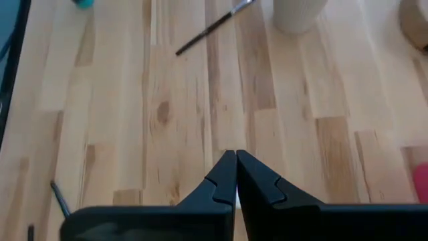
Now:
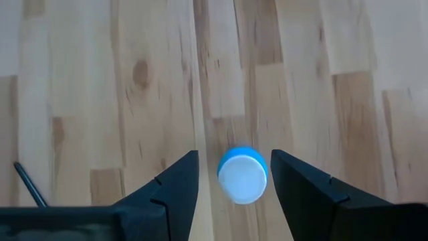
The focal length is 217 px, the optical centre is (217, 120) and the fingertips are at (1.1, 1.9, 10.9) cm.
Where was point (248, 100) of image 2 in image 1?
[249, 137]
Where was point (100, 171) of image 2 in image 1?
[122, 191]
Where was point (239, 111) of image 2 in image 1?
[242, 145]
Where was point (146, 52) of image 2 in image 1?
[169, 97]
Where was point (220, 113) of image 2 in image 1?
[226, 146]
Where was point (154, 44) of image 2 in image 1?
[175, 91]
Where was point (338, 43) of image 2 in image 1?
[318, 95]
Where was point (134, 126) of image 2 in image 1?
[154, 154]
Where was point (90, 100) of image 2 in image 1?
[120, 132]
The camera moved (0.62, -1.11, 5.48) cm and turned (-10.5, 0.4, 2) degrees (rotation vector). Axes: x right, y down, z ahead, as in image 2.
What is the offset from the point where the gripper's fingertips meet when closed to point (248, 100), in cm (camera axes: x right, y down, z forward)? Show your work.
Same point in image 1: (249, 137)
Lens distortion: small
Corrected for the turn = (249, 137) rotated by (10.5, -0.4, -2) degrees = (247, 96)
Disparity in y = 96 - 100 = -4 px, too small to triangulate
Estimated depth ~ 22.2 cm
Right of the camera = (x - centre x) * depth / focal length = (248 - 217) * 22.2 / 217 = 3.2 cm
Down from the camera = (y - centre y) * depth / focal length = (100 - 120) * 22.2 / 217 = -2.0 cm
From the fingertips = (right, down, depth) - fingertips = (3.2, -2.0, 22.2) - (1.1, 1.9, 10.9) = (2.1, -3.9, 11.3) cm
Would the fingertips close on that exact spot? no
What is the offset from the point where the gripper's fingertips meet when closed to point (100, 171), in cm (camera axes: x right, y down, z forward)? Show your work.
Same point in image 1: (122, 191)
Lens distortion: small
Corrected for the turn = (122, 191) rotated by (10.5, -0.4, -2) degrees = (126, 152)
Disparity in x = 126 - 100 = 26 px
Pixels from centre = 126 - 217 = -91 px
Depth = (focal length * move right - pixels from centre * move ahead) / disparity = (217 * 0.62 - (-91) * 5.48) / 26 = (134.54 - (-498.68)) / 26 = 633.22 / 26 = 24.4 cm
Right of the camera ~ -13.4 cm
Down from the camera ~ 5.8 cm
From the fingertips = (right, down, depth) - fingertips = (-13.4, 5.8, 24.4) - (1.1, 1.9, 10.9) = (-14.5, 3.9, 13.5) cm
Would the fingertips close on that exact spot? no
